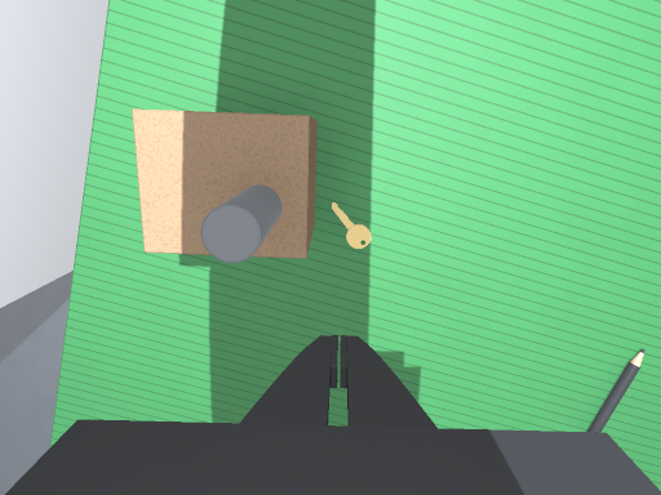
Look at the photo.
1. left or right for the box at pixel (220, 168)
left
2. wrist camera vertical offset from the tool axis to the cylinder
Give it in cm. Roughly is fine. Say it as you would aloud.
up: four centimetres
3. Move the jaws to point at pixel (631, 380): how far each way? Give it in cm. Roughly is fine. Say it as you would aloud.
right: twenty-four centimetres / down: twelve centimetres
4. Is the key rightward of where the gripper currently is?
yes
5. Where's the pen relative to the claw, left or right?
right
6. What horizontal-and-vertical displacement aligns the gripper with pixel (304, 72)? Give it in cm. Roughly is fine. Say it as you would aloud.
left: three centimetres / up: twelve centimetres
